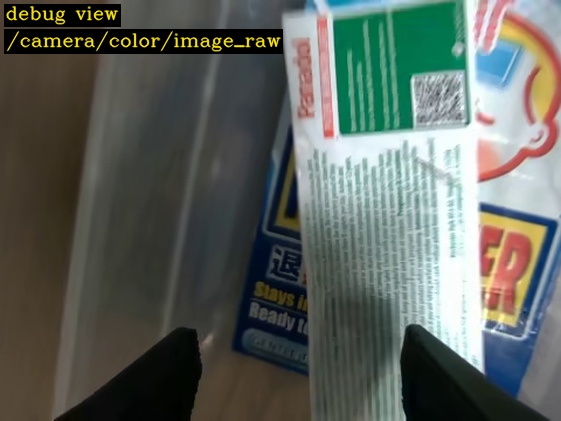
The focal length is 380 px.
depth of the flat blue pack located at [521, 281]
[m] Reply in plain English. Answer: From the viewpoint of this photo, the flat blue pack located at [521, 281] is 0.120 m away.
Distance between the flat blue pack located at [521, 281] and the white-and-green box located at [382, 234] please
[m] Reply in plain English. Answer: The distance from the flat blue pack located at [521, 281] to the white-and-green box located at [382, 234] is 0.056 m.
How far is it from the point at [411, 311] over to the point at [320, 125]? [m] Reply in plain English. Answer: Between the point at [411, 311] and the point at [320, 125], the distance is 0.056 m.
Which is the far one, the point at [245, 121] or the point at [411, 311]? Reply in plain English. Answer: Between the point at [245, 121] and the point at [411, 311], the object deeper in the scene is the point at [245, 121].
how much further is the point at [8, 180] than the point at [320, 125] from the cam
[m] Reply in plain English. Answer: Taking the point at [320, 125] as the reference, the point at [8, 180] is farther away by 0.114 m.
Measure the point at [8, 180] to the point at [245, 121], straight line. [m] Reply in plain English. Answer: Straight-line distance, the point at [8, 180] to the point at [245, 121]: 0.147 m.
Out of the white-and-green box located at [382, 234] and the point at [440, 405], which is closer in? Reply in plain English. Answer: Between the white-and-green box located at [382, 234] and the point at [440, 405], the one closer to the camera is the point at [440, 405].
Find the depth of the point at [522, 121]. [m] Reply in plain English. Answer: From where the picture was taken, the point at [522, 121] is about 0.117 m away.
